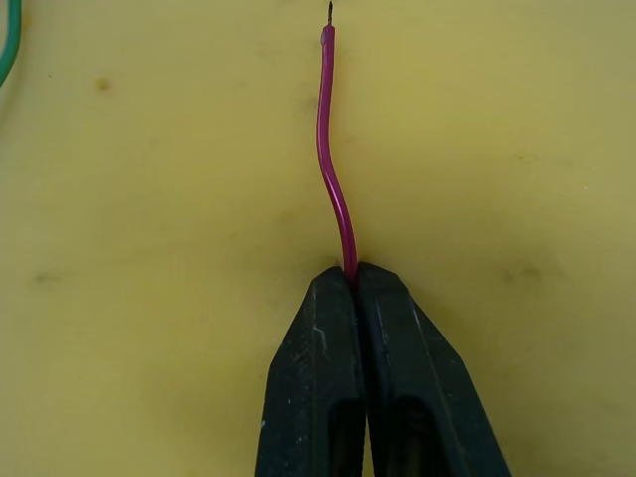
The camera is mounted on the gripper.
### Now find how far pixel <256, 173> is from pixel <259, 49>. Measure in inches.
1.6

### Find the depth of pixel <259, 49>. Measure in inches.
4.6

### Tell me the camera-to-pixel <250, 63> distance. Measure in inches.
4.6

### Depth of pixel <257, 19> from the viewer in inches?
4.7

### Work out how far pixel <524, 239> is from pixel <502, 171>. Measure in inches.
0.8

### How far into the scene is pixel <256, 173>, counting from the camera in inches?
4.3

